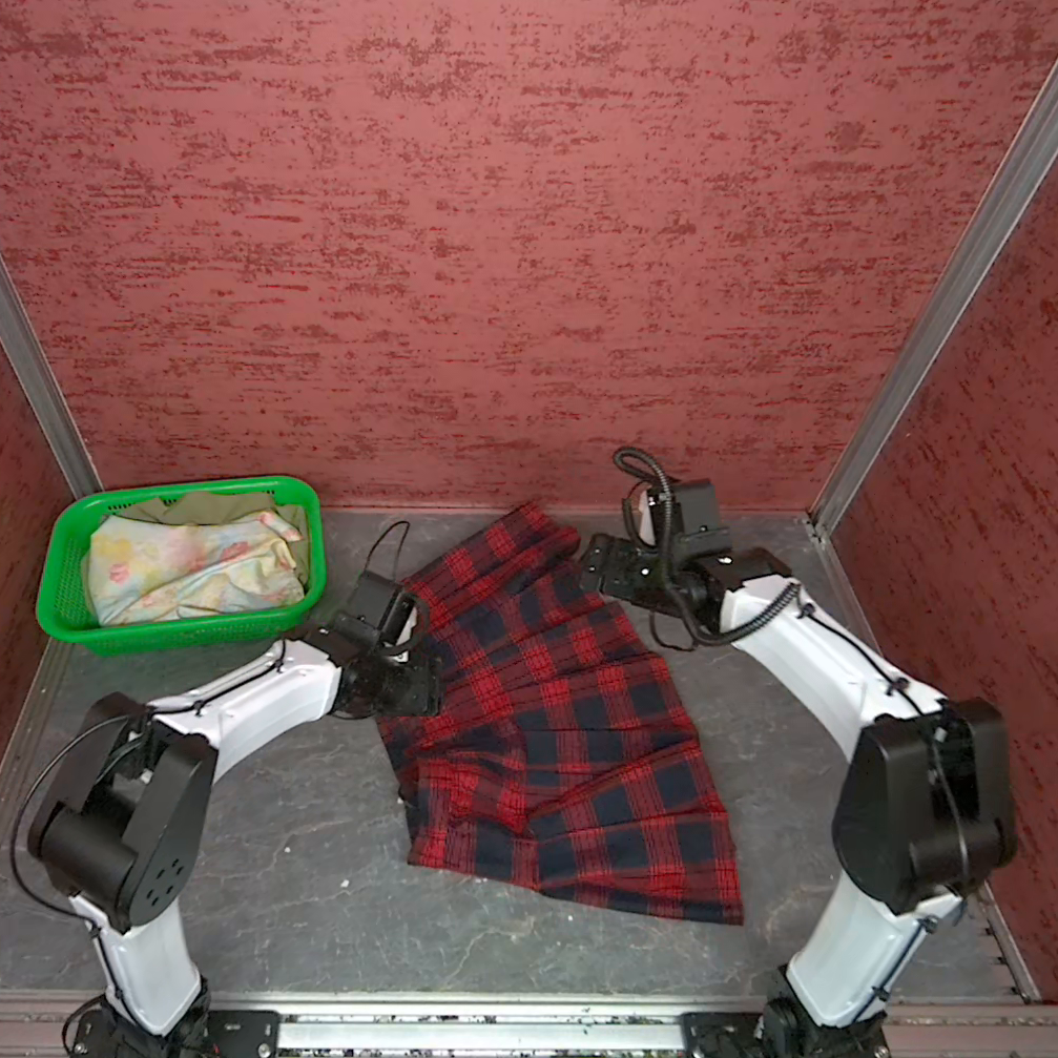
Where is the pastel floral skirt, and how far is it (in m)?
(225, 561), 1.068 m
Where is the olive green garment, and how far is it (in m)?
(191, 509), 1.132 m
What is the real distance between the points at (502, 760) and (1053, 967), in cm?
62.7
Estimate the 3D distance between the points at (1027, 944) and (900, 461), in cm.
63.4
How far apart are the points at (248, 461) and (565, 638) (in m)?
0.566
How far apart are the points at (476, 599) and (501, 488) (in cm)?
25.9
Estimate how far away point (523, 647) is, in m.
1.017
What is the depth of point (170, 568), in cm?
108.6
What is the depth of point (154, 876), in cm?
48.3
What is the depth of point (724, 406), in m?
1.116
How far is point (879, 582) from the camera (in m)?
1.138
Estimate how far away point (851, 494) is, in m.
1.219
